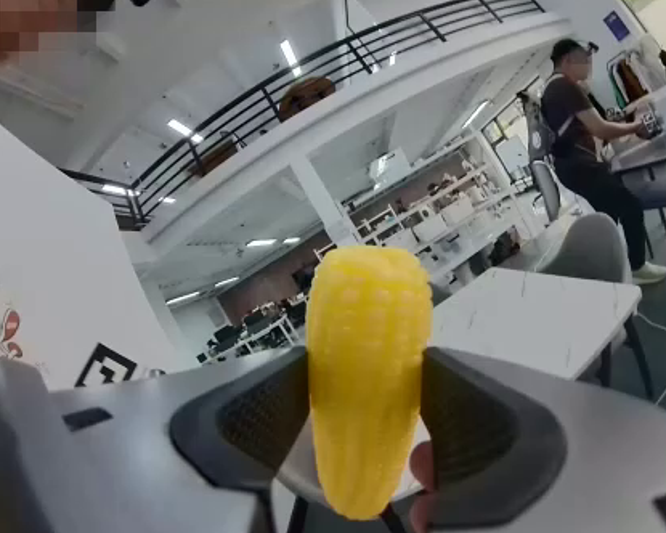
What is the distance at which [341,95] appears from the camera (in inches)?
94.92

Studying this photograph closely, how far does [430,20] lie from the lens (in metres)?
2.281

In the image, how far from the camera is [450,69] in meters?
2.238

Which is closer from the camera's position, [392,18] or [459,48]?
[459,48]

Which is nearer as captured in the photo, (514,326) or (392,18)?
(514,326)

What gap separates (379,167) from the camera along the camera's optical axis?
9.204 feet

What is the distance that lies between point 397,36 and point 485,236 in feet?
10.215

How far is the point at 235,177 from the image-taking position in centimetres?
279.2

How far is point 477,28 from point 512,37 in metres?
0.552

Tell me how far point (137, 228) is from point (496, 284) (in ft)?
14.079

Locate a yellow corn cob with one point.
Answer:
(363,374)

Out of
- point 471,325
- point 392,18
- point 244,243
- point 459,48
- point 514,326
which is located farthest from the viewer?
point 244,243

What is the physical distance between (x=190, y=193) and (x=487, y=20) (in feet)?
16.654

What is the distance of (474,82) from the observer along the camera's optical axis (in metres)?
3.169

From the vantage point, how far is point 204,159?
121.37 inches

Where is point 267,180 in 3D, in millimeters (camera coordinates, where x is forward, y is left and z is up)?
(2802, 813, 1019)

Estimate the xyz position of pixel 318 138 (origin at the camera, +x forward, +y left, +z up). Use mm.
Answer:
(2597, 194, 1473)

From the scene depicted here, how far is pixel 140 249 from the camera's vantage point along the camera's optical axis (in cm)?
293.2
